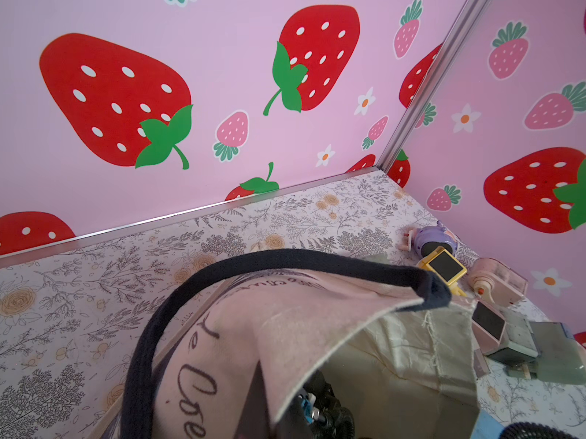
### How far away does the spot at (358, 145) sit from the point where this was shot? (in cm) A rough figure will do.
69 cm

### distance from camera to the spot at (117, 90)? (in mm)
319 mm

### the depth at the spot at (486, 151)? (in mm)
617 mm

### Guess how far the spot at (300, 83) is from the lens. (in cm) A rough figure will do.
47 cm

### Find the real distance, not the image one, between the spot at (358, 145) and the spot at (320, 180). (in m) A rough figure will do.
0.14 m

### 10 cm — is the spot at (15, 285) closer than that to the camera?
No

